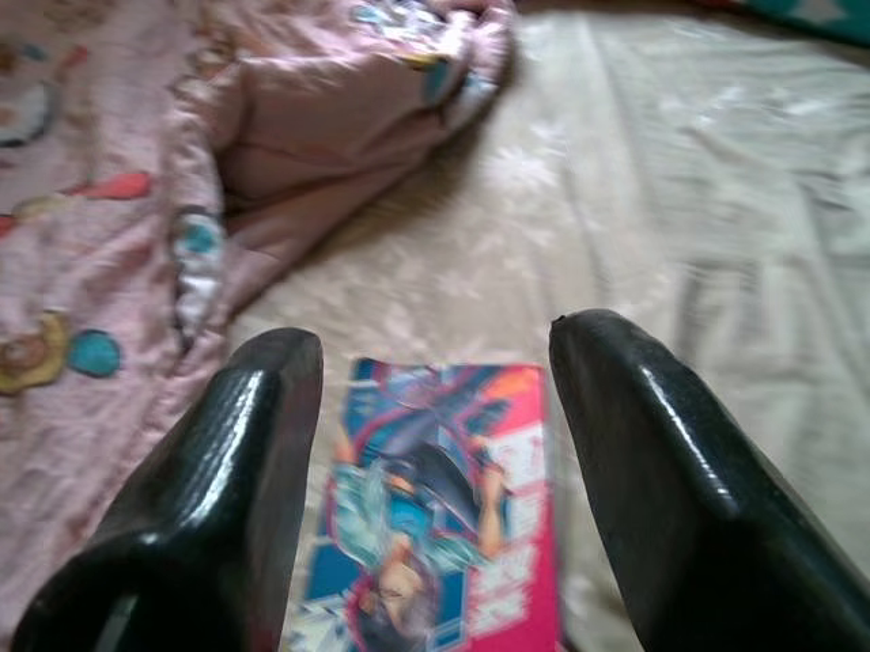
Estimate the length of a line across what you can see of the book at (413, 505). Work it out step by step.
True size: about 15.1 cm
Edge pixels: (322, 505), (552, 505)
Apparent size = 552 - 322 = 230 px
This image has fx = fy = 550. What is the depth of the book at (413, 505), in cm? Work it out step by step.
Distance from the camera = focal length * true size / apparent size = 550 * 15.1 / 230 = 36.1 cm
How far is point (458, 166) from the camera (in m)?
0.645
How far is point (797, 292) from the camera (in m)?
0.485
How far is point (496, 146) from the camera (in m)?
0.667
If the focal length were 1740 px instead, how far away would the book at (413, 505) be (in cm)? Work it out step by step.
Distance from the camera = focal length * true size / apparent size = 1740 * 15.1 / 230 = 114.2 cm
